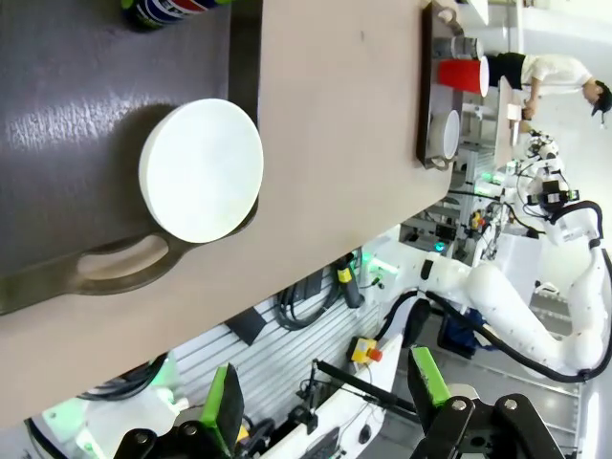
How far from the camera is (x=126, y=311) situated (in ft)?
0.98

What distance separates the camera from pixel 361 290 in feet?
3.33

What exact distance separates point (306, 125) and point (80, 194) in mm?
311

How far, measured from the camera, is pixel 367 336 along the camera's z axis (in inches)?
45.80

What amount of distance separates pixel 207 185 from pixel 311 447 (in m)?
0.90

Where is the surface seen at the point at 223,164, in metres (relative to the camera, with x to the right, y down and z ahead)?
(-0.066, -0.063, 0.293)

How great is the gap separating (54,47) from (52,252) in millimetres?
151

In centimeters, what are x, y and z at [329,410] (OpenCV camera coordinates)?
(9.0, 51.3, 93.6)

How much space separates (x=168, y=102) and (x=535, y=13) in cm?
407.6

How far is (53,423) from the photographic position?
1.176 ft

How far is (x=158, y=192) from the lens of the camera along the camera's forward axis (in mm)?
253

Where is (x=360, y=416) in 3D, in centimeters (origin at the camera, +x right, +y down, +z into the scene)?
(23.2, 68.1, 118.5)

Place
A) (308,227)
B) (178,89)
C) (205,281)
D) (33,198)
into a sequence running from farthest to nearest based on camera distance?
1. (308,227)
2. (205,281)
3. (178,89)
4. (33,198)

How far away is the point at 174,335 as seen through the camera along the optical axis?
0.35 meters

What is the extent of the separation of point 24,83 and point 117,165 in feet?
0.34

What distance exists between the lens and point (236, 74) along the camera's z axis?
31.6 centimetres

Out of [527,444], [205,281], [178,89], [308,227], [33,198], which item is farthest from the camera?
[308,227]

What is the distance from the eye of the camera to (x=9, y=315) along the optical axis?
19.6cm

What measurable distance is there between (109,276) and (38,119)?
144 mm

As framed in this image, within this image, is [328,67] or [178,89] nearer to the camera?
[178,89]

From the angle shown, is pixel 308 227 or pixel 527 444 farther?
pixel 308 227

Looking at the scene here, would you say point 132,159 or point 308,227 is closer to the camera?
point 132,159

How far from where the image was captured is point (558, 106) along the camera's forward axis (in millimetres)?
2998
